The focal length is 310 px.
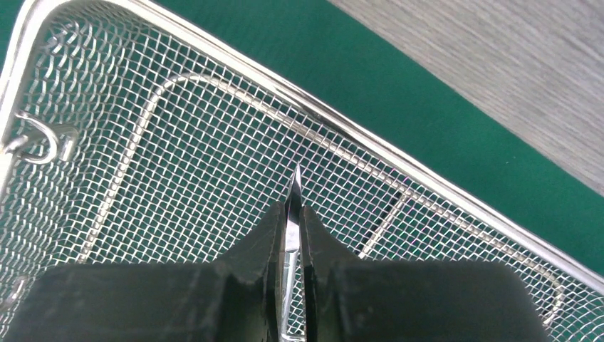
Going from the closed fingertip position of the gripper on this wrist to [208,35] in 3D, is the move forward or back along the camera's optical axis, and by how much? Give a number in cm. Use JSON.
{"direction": "back", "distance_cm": 4.9}

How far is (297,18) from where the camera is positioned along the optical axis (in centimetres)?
16.2

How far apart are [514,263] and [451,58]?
0.470ft

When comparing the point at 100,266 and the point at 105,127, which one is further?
the point at 105,127

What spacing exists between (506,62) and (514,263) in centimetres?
13.2

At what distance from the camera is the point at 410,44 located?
16.8 centimetres

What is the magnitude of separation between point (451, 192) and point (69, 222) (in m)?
0.21

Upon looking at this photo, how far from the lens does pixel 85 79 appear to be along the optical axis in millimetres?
144

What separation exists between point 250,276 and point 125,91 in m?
0.15

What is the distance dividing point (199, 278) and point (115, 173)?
168mm

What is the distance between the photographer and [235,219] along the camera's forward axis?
192mm

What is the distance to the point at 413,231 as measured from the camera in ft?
0.66

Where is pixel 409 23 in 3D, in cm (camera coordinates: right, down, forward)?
(6.0, -8.2, 16.5)

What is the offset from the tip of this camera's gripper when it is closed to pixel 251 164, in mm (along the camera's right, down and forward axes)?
(-25, -24, 33)

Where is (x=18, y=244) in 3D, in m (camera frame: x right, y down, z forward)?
(-0.138, 0.034, 0.151)

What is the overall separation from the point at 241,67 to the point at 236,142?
0.257 ft

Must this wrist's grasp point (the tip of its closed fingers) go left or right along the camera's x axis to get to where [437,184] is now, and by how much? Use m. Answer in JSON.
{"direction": "right", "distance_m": 0.057}

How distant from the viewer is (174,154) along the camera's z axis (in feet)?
0.59

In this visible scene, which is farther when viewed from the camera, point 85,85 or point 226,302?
point 85,85

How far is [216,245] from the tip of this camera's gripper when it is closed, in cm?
7.5

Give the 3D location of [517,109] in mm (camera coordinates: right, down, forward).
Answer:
(130, -39, 181)

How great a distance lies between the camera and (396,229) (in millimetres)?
197

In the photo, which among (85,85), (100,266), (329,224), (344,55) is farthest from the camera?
(329,224)

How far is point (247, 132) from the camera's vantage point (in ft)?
0.58

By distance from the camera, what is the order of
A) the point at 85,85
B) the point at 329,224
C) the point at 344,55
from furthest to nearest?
1. the point at 329,224
2. the point at 344,55
3. the point at 85,85

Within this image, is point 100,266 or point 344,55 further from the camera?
point 344,55

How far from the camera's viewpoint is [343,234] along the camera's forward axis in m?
0.20
